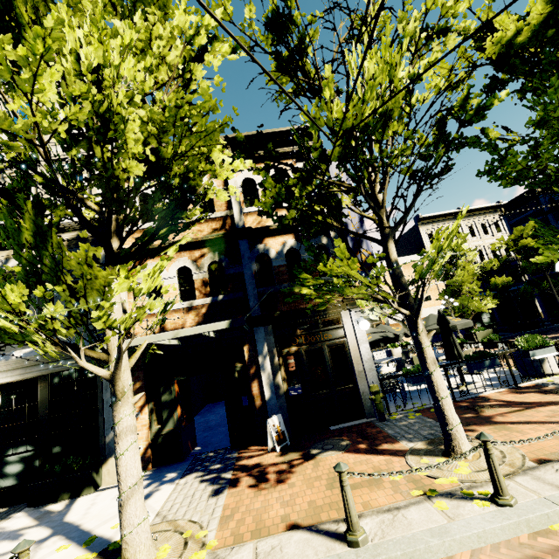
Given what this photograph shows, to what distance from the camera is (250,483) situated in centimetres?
564

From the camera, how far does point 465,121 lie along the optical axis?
5562mm

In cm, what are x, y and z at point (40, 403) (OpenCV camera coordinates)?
(-636, 329, 745)

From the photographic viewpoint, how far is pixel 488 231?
32188 mm

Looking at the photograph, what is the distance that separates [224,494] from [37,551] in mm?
3080

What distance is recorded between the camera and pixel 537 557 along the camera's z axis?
9.66ft

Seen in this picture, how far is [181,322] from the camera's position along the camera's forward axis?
844 cm

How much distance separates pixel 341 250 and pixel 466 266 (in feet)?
67.7

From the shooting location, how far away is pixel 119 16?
4.52 meters

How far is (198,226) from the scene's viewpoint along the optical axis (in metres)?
9.20

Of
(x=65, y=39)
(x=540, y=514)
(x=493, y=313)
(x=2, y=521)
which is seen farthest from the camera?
(x=493, y=313)

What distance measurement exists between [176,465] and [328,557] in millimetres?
5514

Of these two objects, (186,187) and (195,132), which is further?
(186,187)

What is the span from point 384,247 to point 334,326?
346cm

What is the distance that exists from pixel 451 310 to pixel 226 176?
20.2m

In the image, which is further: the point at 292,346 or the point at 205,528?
the point at 292,346

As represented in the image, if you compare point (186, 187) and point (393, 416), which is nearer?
point (186, 187)

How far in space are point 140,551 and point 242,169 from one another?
632 cm

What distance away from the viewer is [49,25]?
2.41 meters

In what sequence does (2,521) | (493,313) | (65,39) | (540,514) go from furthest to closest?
(493,313) → (2,521) → (65,39) → (540,514)

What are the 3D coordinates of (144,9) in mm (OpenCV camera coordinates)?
(-2265, -4537, 4691)

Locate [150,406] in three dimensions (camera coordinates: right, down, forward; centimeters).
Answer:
(-368, 363, 799)

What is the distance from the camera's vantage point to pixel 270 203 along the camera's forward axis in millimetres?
6383
